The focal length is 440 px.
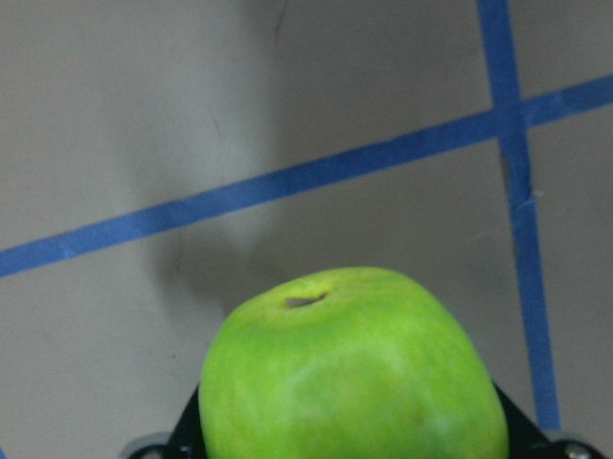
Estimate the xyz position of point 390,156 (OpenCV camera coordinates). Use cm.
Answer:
(2.9, -2.7, 16.1)

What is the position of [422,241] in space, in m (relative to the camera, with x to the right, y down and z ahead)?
(0.044, 0.004, 0.171)

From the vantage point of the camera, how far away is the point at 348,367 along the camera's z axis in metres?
0.12

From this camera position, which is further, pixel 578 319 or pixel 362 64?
pixel 578 319

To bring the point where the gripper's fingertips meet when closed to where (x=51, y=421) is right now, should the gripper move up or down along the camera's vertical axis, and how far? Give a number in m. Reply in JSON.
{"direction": "down", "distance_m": 0.023}

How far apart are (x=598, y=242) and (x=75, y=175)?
0.20m

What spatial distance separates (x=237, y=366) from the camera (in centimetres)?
13.0

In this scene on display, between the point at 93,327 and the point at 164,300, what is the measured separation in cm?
3.1

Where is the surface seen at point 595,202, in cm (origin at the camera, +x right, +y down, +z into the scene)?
(10.9, -1.1, 16.9)

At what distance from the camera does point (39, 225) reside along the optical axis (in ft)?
0.54

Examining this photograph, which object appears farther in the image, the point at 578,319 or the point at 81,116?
the point at 578,319

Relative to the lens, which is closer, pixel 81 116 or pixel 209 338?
pixel 81 116

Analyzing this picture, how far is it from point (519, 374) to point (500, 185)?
0.278ft

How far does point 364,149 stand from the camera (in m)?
0.16

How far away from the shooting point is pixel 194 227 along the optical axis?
0.546 ft

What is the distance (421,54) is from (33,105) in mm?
134

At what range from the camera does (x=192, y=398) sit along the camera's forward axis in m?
0.14

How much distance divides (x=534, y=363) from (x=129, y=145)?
185 millimetres

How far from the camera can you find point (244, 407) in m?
0.12

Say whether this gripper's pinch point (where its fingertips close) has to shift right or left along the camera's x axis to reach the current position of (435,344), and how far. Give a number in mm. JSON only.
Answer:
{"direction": "right", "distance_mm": 25}

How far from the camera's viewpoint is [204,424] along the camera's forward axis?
117mm

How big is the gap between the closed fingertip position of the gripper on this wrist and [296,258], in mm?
51

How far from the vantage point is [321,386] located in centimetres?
12.0

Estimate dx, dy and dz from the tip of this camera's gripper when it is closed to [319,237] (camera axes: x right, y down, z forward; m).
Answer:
(-0.008, -0.055, 0.009)
